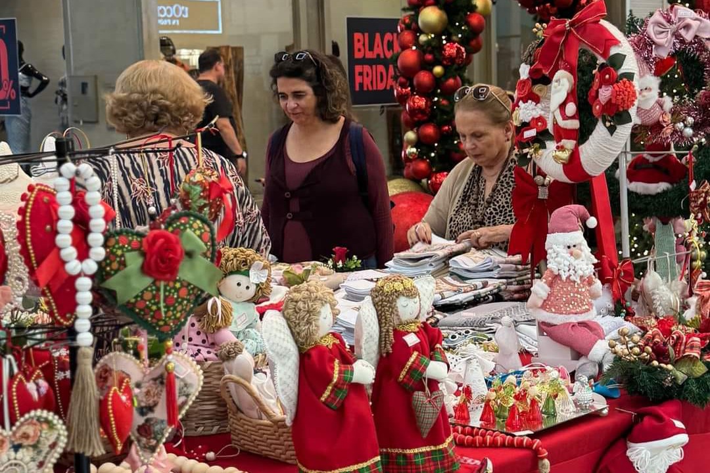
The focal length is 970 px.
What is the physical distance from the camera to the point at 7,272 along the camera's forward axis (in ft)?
4.88

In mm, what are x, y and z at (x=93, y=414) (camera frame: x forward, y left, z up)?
(1471, 396, -270)

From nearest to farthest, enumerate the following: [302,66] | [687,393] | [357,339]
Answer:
[357,339] → [687,393] → [302,66]

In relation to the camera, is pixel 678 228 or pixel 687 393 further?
pixel 678 228

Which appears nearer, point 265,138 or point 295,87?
point 295,87

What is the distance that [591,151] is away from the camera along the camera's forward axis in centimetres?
279

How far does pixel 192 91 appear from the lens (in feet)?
10.0

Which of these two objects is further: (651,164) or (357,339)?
(651,164)

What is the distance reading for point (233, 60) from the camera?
682cm

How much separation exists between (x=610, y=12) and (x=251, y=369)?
5612mm

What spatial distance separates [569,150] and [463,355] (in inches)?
27.5

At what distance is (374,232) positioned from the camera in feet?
13.6

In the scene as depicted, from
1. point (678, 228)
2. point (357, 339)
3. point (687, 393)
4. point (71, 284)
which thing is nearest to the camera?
point (71, 284)

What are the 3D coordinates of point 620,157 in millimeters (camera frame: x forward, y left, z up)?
(2994, -816, 244)

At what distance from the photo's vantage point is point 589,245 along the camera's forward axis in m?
3.05

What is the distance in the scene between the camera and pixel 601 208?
9.59 ft

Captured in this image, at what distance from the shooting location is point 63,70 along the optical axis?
20.0 ft

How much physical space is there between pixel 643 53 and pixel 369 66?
462 centimetres

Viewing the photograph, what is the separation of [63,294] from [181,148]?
148 centimetres

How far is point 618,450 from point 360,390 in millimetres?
874

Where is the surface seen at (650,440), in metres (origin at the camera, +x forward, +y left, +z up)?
(2.38, -0.72, -0.50)

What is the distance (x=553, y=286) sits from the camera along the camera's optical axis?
2.62m

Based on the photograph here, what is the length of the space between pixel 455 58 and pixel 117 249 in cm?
459
